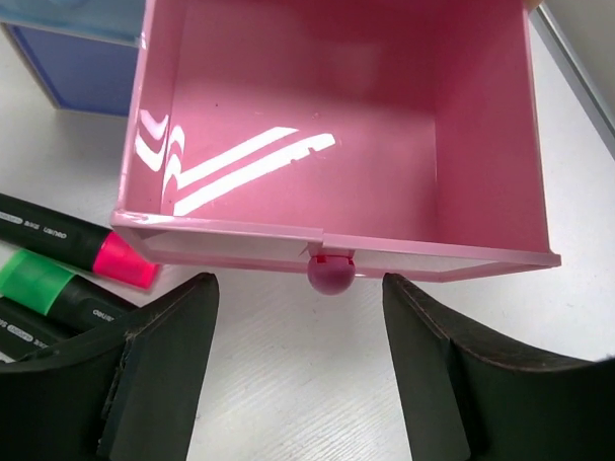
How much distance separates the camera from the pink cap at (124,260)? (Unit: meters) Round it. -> 0.23m
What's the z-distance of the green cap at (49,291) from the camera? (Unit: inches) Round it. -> 9in
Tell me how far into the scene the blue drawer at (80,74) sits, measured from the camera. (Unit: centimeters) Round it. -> 22cm
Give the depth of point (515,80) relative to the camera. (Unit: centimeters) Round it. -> 17cm
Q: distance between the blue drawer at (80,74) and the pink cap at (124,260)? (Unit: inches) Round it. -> 4in
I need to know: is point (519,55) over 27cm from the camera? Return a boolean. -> false
